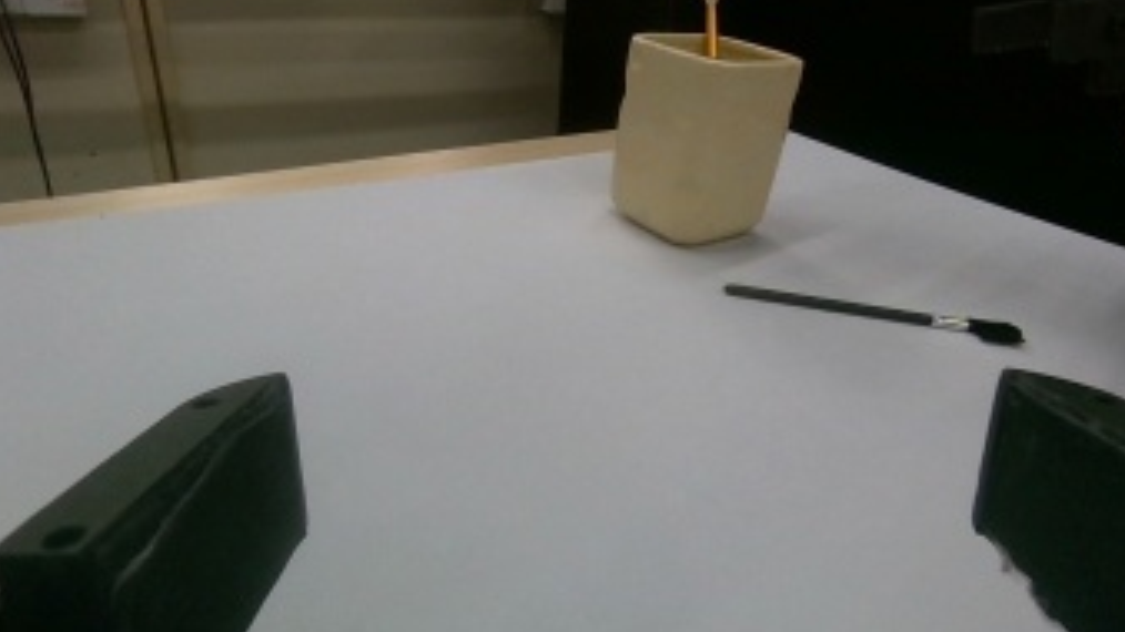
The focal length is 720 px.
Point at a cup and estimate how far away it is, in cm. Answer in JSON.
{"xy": [703, 111], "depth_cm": 39.4}
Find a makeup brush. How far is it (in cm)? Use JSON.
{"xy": [993, 330], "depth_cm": 38.9}
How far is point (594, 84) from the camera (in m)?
1.400
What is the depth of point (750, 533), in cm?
24.4
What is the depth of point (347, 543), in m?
0.221
